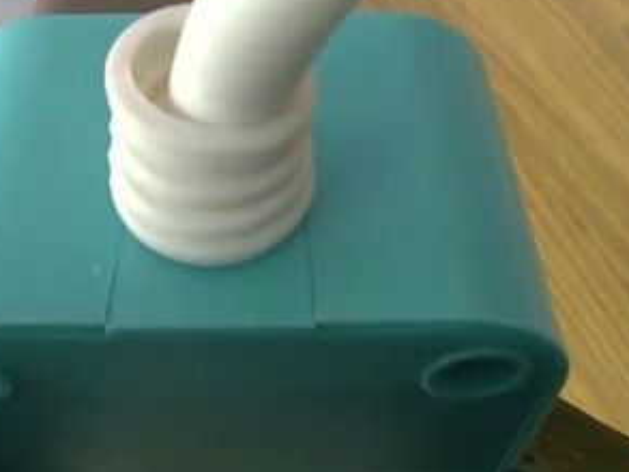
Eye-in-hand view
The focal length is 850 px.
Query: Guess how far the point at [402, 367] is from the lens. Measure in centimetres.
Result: 5.9 cm.
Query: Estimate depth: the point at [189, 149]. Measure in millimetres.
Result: 51 mm.
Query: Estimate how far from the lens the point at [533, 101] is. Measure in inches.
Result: 13.4 in.
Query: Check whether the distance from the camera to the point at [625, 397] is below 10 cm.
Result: No.
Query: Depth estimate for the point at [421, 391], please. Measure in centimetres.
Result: 6.2 cm.
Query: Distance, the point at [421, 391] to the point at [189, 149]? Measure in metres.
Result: 0.025 m.
